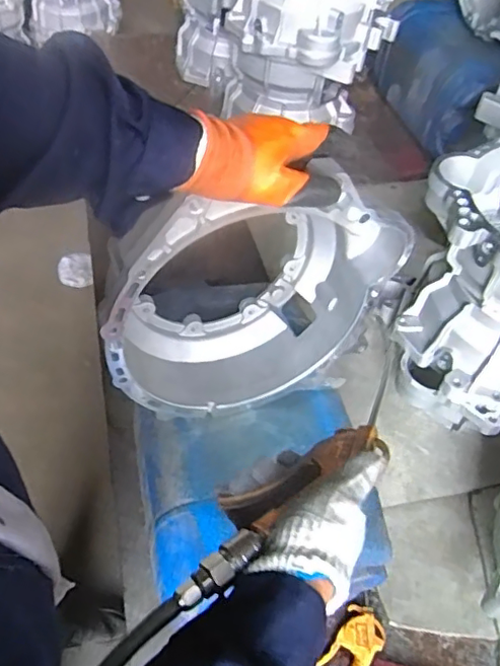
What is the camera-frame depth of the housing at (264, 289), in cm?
65.5
